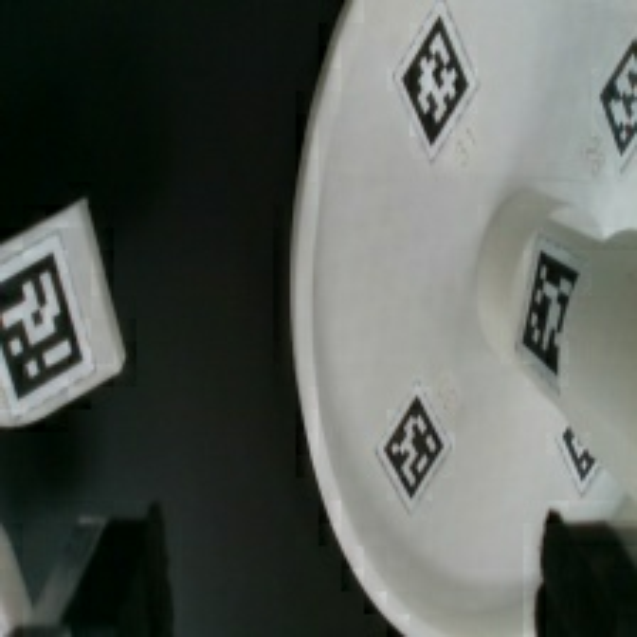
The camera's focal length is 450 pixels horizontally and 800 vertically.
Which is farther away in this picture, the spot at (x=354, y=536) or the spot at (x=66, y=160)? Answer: the spot at (x=354, y=536)
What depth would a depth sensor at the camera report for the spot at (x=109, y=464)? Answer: approx. 18.3 centimetres
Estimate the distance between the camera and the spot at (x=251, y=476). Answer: approx. 19.4 centimetres
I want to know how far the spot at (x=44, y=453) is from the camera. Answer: approx. 17.7 centimetres
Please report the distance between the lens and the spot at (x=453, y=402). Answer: approx. 20.2 centimetres
